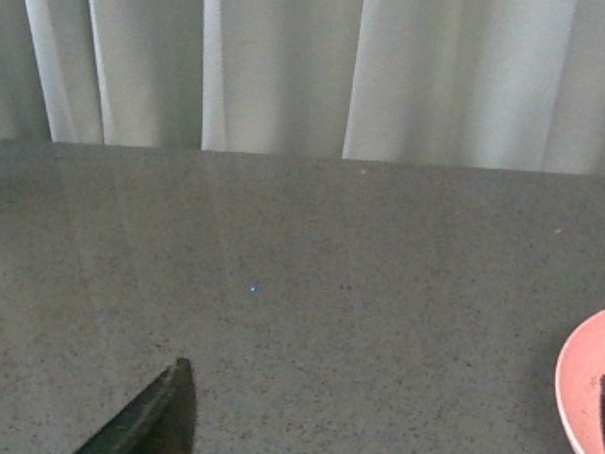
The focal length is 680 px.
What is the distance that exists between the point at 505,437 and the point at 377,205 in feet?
0.973

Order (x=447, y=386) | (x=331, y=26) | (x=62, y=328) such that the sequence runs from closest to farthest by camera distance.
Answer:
(x=447, y=386) < (x=62, y=328) < (x=331, y=26)

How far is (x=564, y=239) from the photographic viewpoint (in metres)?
0.587

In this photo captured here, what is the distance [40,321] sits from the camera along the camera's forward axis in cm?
50.6

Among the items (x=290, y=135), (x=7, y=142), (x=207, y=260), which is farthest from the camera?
(x=7, y=142)

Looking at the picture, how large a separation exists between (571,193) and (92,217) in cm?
46.4

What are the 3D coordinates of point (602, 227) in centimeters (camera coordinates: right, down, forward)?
(27.2, 0.1, 60.3)

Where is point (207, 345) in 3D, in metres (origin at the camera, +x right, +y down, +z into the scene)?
(-0.066, 0.083, 0.477)

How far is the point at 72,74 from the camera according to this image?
728 millimetres

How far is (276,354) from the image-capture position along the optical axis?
1.528 ft

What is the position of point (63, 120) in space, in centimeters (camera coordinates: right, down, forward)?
(-26.2, -11.7, 76.2)

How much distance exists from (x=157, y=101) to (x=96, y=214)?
0.542 feet

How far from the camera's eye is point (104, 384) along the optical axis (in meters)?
0.445

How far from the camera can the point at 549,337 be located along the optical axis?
1.557 feet

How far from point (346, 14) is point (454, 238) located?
9.66 inches

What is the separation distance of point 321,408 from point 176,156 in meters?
0.417

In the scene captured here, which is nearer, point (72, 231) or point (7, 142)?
point (72, 231)

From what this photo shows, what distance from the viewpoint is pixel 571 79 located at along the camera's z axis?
65.0cm

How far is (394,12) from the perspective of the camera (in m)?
0.633

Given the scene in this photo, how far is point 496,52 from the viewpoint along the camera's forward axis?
2.149 feet

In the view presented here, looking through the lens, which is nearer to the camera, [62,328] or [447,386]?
[447,386]

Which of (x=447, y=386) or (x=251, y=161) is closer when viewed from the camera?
(x=447, y=386)

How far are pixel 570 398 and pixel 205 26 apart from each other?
46.8cm
